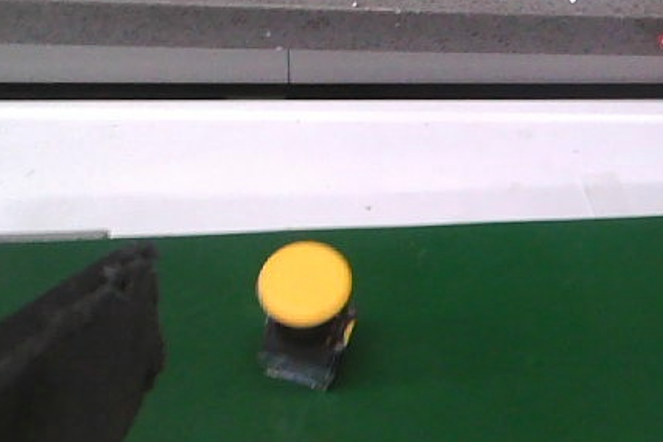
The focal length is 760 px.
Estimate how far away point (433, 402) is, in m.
0.363
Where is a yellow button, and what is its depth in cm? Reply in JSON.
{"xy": [305, 280], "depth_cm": 31.5}
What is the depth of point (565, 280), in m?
0.415
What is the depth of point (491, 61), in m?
0.573
